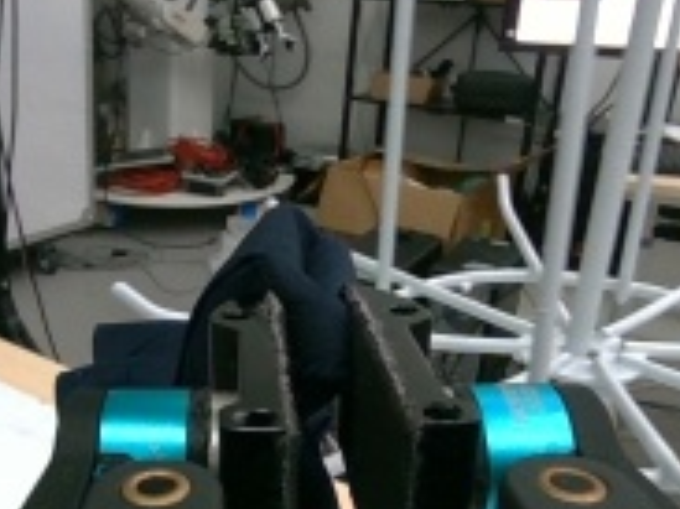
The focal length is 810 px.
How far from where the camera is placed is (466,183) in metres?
2.918

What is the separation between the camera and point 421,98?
3469mm

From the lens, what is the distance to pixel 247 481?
77 mm

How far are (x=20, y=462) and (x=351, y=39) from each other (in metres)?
3.146

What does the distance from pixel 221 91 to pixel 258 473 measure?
3.545 meters

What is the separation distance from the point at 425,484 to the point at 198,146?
314.1 centimetres

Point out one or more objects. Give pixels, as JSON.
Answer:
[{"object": "dark cloth", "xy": [280, 291]}]

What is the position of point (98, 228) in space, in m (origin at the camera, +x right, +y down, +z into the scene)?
(-0.920, -0.101, 3.005)

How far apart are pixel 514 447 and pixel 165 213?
128.32 inches

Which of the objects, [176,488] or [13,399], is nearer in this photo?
[176,488]

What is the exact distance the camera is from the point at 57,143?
2642 mm

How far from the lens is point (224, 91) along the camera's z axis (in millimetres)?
3537

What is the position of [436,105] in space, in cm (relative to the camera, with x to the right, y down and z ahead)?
(37.8, -60.0, 345.6)

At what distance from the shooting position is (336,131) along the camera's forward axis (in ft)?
11.938

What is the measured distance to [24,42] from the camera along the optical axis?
2.431 metres

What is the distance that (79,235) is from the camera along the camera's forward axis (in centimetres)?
292.3
